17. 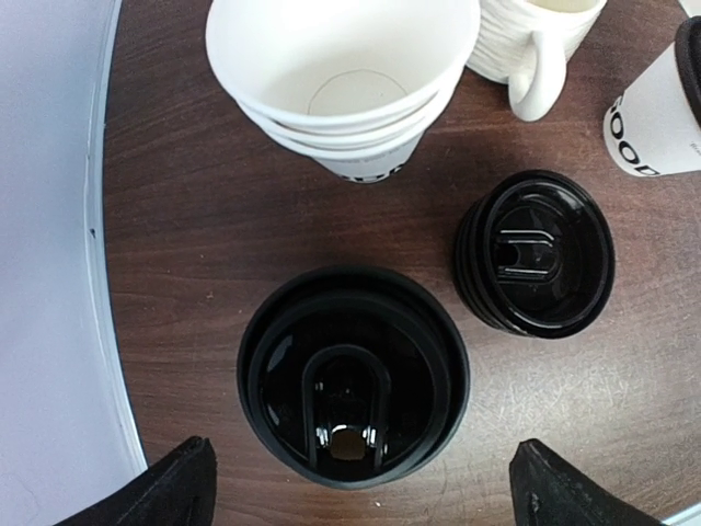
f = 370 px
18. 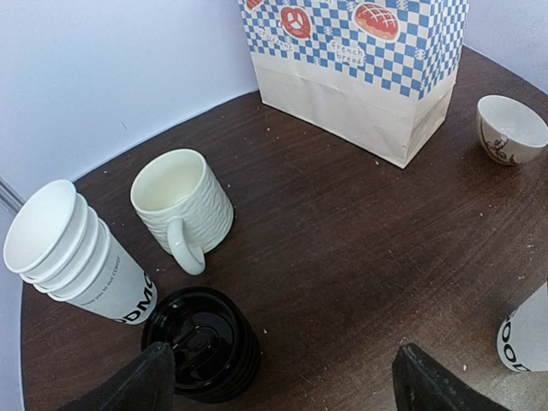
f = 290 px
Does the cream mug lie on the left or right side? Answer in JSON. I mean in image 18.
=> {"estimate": "left"}
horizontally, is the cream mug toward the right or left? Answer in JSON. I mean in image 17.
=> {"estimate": "right"}
